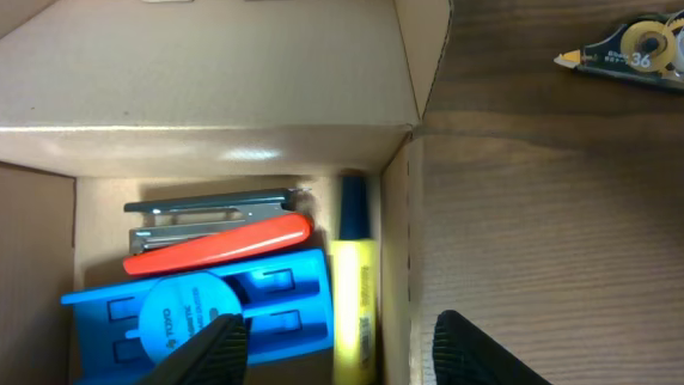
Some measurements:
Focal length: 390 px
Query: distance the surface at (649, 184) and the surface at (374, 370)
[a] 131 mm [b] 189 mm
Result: b
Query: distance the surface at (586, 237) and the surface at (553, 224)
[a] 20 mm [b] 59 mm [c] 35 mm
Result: a
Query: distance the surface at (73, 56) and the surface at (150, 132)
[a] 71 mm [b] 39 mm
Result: a
